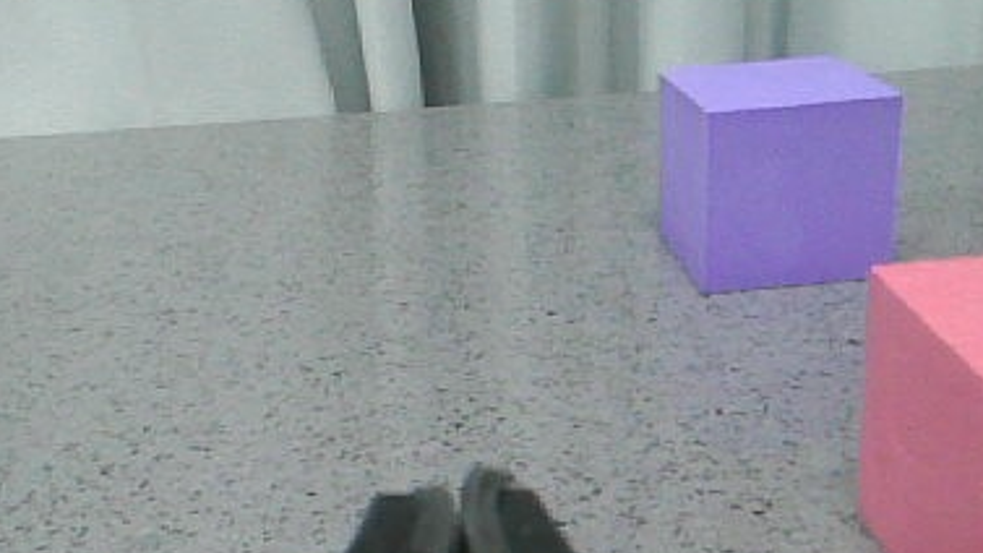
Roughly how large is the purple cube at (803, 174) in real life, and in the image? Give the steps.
Real size ~ 7.5 cm
Endpoints: (662, 177), (897, 173)
Size in pixels = sqrt((897 - 662)**2 + (177 - 173)**2) = 235 px
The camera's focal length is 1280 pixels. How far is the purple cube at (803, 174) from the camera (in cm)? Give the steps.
Depth = focal length * real size / size in pixels = 1280 * 7.5 / 235 = 40.9 cm
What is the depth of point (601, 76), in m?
0.685
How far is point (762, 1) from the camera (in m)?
0.676
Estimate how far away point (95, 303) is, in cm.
43.1
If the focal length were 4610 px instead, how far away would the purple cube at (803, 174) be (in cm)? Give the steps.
Depth = focal length * real size / size in pixels = 4610 * 7.5 / 235 = 147.1 cm
